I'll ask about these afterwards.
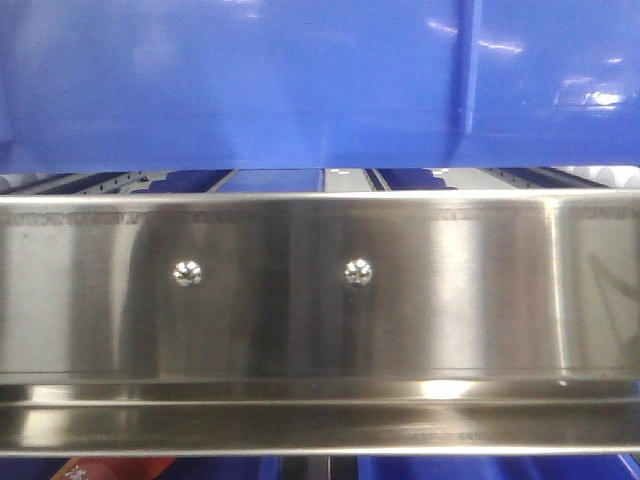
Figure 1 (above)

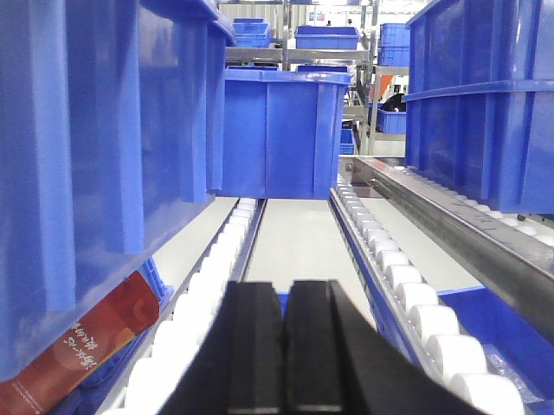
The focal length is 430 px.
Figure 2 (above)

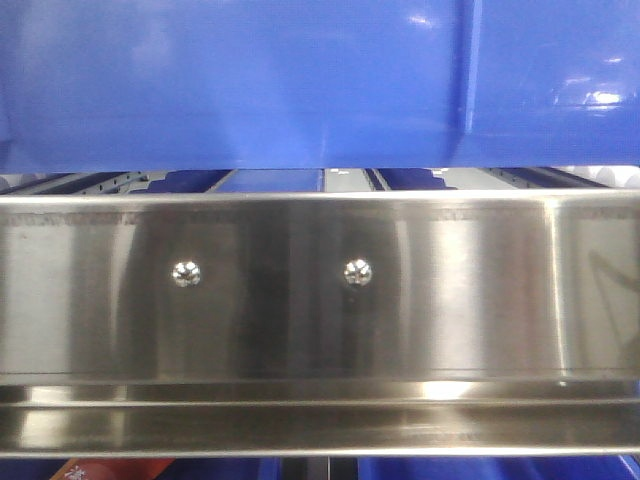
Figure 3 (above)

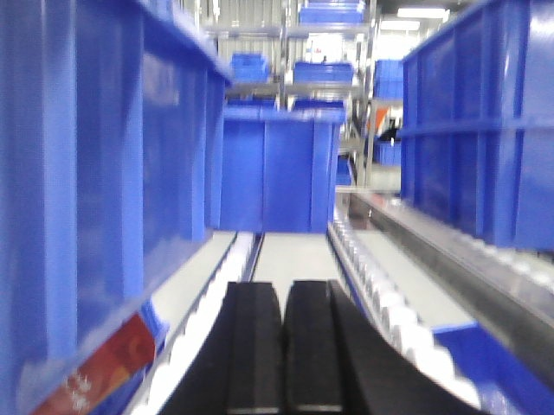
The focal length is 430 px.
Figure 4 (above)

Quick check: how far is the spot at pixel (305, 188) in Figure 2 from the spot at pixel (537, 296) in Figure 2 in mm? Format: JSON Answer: {"value_mm": 328}
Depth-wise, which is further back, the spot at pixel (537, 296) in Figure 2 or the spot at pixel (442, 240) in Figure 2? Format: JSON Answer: {"value": "spot at pixel (442, 240) in Figure 2"}
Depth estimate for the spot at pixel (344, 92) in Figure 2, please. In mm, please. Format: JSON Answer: {"value_mm": 571}
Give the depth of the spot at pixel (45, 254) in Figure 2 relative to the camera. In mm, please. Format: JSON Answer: {"value_mm": 173}
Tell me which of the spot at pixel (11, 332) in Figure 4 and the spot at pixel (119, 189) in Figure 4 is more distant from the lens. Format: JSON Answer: {"value": "spot at pixel (119, 189) in Figure 4"}
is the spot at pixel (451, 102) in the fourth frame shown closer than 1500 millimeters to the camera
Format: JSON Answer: {"value": true}
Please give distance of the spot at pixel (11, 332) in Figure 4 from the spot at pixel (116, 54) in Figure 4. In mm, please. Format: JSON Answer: {"value_mm": 135}
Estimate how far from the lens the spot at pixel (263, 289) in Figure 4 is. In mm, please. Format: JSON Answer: {"value_mm": 105}
